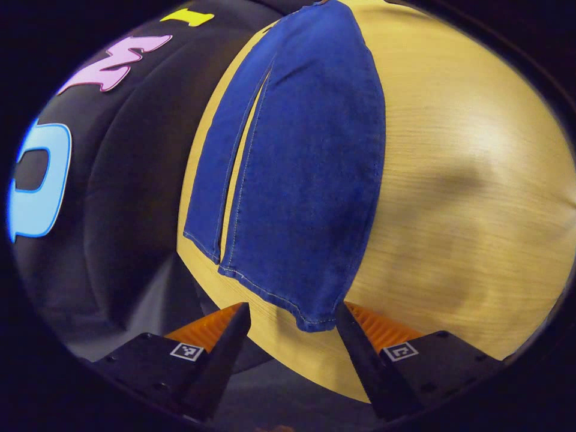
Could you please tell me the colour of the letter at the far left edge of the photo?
Light blue.
distance from the jeans near (x=303, y=156) to the spot at (x=172, y=253)? [centimeters] Reply in plain English.
The straight-line distance between the jeans near (x=303, y=156) and the spot at (x=172, y=253) is 56.1 centimetres.
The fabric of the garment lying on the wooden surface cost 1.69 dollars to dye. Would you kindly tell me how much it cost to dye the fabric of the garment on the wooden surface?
It cost 1.69 dollars to dye the garment's fabric.
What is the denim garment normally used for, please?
Wearing on the legs.
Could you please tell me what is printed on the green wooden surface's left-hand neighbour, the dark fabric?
Colourful letters, but the wooden surface is light yellowish-brown, not green.
